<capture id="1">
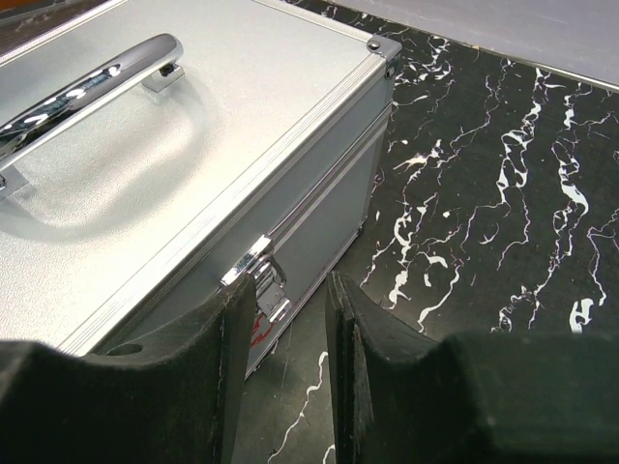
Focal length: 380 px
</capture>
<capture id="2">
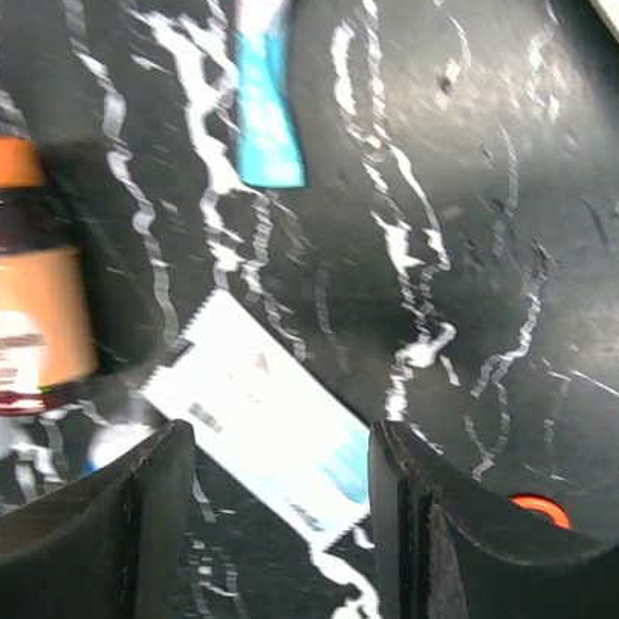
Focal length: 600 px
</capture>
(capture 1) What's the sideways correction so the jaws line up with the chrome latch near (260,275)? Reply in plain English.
Lining my fingers up with the chrome latch near (260,275) takes a sideways move of 1.2 cm to the left.
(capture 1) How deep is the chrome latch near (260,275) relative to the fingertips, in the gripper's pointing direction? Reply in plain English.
The fingertips would draw level with the chrome latch near (260,275) after a forward move of 0.6 cm.
